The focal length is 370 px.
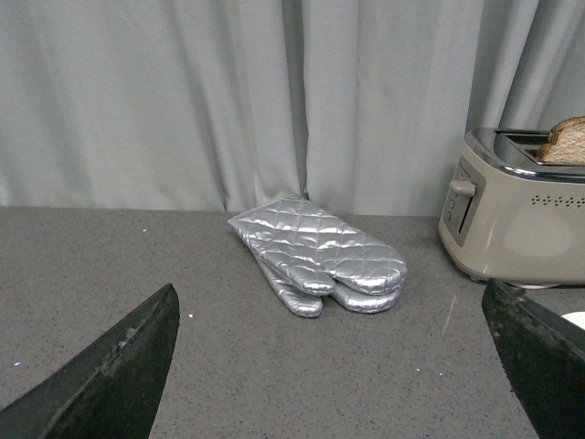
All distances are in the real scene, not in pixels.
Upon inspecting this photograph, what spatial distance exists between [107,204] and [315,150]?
1.341ft

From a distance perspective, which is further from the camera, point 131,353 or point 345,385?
point 345,385

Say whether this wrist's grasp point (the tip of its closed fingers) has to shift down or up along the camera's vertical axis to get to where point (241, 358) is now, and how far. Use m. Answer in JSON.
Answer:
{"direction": "down", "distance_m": 0.134}

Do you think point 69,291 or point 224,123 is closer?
point 69,291

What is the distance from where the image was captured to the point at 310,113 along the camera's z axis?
57.1cm

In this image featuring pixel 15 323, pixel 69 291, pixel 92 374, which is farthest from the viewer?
pixel 69 291

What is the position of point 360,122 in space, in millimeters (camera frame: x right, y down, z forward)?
(113, -169, 599)

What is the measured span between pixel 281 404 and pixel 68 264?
1.288 feet

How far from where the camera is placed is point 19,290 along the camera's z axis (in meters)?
0.500

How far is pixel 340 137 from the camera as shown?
0.594 metres

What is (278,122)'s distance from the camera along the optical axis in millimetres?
586

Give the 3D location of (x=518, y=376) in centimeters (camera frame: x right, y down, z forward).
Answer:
(5.3, 3.6, 8.5)

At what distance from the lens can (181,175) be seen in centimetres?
65.4

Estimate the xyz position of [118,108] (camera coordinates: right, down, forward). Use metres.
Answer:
(-0.283, -0.190, 0.590)

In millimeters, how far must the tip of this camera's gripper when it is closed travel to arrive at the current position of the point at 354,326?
385

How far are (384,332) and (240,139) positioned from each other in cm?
38.9

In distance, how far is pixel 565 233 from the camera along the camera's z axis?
0.461 metres

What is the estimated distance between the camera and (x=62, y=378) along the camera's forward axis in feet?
0.214

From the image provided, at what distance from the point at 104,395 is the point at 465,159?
543 millimetres

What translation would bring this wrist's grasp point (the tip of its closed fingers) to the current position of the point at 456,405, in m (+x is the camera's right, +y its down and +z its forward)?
(0.159, 0.168, 0.271)

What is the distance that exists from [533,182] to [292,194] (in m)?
0.371

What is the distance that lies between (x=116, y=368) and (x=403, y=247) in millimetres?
583

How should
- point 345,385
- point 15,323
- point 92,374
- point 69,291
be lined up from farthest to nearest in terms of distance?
point 69,291
point 15,323
point 345,385
point 92,374

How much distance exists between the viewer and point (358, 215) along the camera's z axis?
27.38 inches

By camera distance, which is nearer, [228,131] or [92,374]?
[92,374]

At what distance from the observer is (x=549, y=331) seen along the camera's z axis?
0.076 m

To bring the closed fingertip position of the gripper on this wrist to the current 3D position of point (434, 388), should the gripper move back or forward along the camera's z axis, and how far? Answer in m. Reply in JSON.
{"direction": "forward", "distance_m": 0.288}
